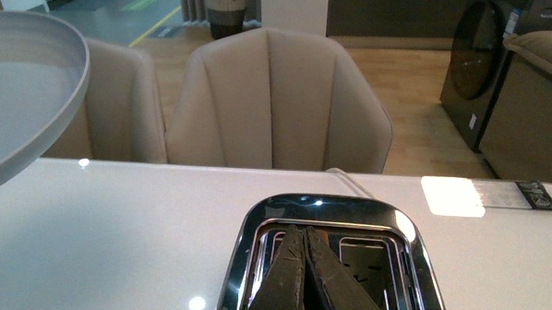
What lateral offset separates the chrome toaster @ (325, 204) from the gripper's fingertips?
right: 39mm
In the approach direction, what's the distance between the fingertips and the chrome toaster @ (325, 204)?
roughly 182mm
